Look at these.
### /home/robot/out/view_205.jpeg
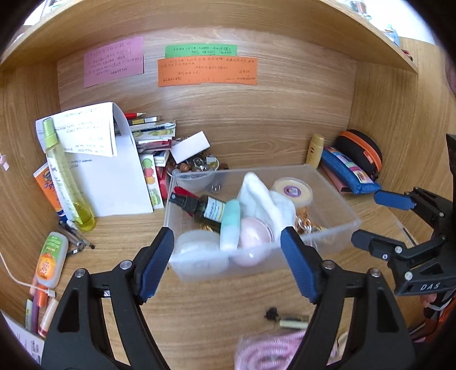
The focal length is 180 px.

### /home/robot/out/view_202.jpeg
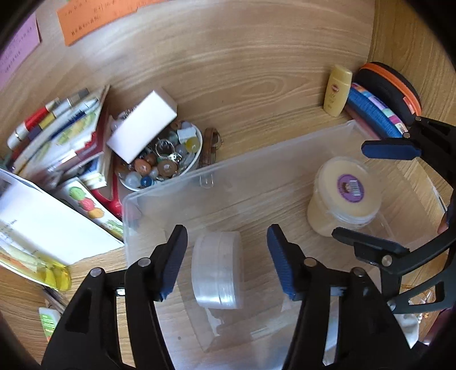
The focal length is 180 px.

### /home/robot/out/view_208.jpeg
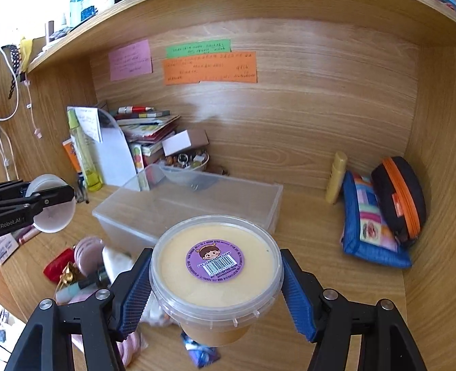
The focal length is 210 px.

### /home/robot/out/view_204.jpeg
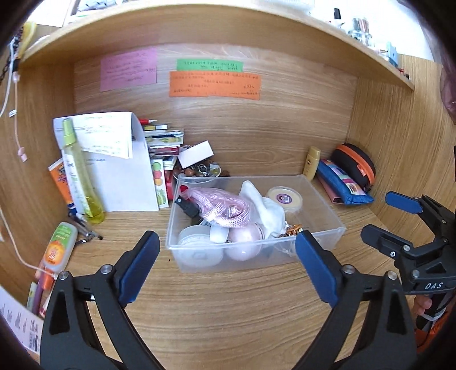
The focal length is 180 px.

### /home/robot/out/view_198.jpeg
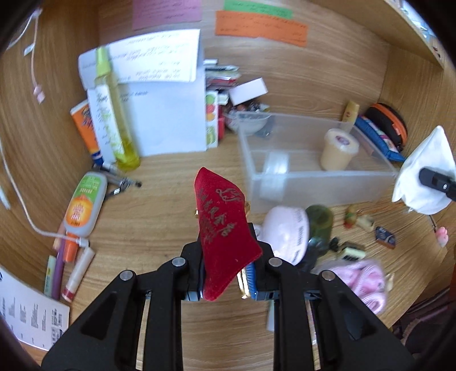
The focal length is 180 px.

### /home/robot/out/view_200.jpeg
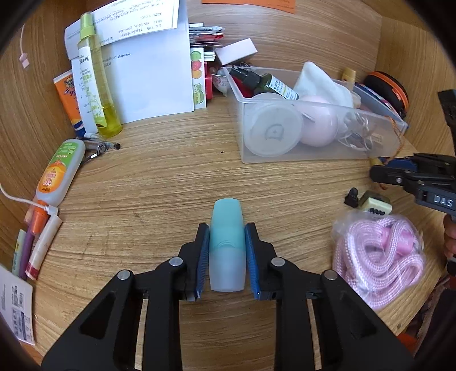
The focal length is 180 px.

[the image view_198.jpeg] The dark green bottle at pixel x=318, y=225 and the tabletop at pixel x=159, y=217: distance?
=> ~7.8 in
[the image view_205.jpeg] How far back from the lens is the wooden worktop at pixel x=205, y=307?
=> That's 6.9 in.
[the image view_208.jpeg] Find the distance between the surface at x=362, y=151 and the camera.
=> Looks like 13.9 in.
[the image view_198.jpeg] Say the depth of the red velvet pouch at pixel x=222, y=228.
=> Estimated at 3.1 in.
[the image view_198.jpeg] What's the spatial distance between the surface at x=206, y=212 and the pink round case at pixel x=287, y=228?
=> Roughly 3.4 in in a straight line.
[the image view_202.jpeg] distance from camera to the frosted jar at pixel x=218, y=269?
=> Maybe 3.9 in.
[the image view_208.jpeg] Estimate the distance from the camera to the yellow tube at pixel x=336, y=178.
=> That's 13.8 in.
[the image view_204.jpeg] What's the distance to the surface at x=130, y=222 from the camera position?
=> The depth is 12.1 in.
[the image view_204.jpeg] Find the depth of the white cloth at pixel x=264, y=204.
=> Its depth is about 10.0 in.
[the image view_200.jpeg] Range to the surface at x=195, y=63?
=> Approximately 8.9 in.
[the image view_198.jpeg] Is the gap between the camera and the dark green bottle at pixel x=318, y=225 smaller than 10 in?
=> yes
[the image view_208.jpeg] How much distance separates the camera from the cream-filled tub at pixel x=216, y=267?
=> Close to 3.8 in.
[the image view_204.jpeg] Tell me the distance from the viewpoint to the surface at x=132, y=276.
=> Close to 2.6 in.
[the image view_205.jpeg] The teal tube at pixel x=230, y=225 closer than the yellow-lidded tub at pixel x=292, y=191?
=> yes
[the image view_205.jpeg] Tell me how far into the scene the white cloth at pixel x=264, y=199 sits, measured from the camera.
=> Estimated at 8.5 in.
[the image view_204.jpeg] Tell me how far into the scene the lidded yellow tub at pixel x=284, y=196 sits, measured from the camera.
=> That's 11.9 in.
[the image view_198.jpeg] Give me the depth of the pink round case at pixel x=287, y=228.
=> The pink round case at pixel x=287, y=228 sits about 5.7 in away.
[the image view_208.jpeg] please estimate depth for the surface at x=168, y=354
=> About 6.9 in.
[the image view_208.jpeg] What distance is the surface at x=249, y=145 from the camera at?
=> I'd say 17.4 in.
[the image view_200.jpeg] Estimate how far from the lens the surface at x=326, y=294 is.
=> 2.1 in.
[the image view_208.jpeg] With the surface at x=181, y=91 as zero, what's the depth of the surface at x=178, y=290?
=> Depth difference is -13.5 in.
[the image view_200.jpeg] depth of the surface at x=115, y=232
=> 5.0 in, roughly.
